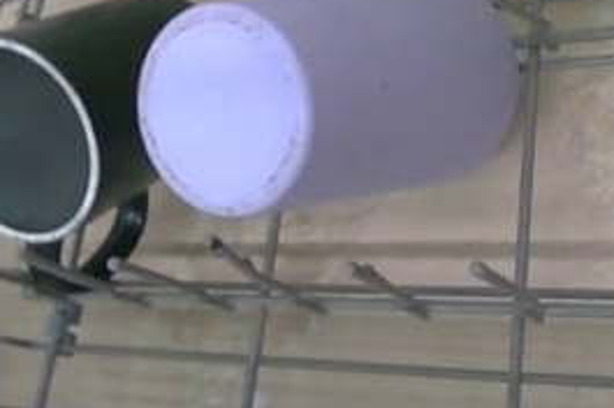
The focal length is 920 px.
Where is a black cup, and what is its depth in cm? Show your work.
Position in the image: (33, 105)
Opposite edges: (43, 19), (99, 215)
Size in the image = √((99 - 43)² + (215 - 19)²) = 204 px
True size ≈ 7.7 cm
Depth = focal length × true size / size in the image = 920 × 7.7 / 204 = 34.7 cm
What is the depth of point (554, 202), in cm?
36.4
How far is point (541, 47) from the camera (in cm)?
35.9
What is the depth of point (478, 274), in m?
0.300
